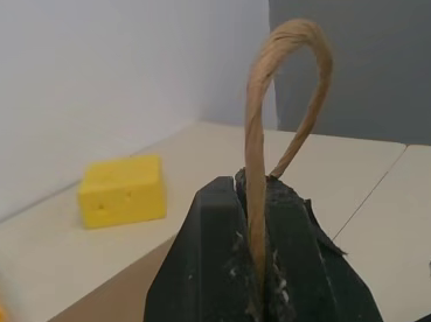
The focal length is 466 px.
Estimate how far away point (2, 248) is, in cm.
54.2
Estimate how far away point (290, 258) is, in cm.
6.5
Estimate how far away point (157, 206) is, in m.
0.549
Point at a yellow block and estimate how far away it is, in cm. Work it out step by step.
Pixel: (124, 191)
Opposite edges: (77, 198), (165, 185)
Span in the image = √((165 - 77)² + (198 - 185)²) = 89 px
Actual span ≈ 10.3 cm
Distance = focal length × actual span / span in the image = 466 × 10.3 / 89 = 53.9 cm
